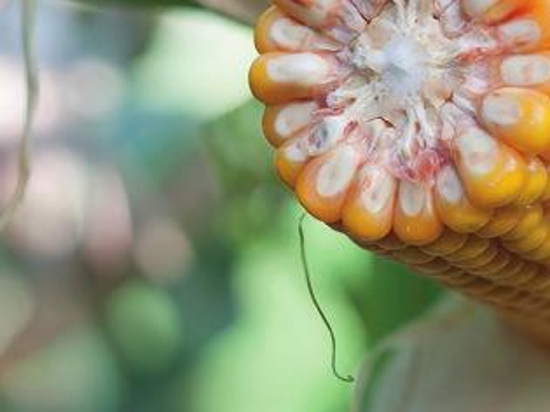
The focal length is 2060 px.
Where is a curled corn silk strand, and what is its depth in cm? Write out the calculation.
Pixel: (316, 301)
Edge pixels: (301, 213), (344, 381)
Apparent span = √((344 - 301)² + (381 - 213)²) = 173 px
Physical span ≈ 3.0 cm
Distance = focal length · physical span / apparent span = 2060 · 3.0 / 173 = 35.7 cm
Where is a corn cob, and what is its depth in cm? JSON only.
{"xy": [517, 137], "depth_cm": 30.3}
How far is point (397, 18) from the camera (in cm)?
30.7
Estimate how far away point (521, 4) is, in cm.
30.9
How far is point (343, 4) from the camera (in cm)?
30.9
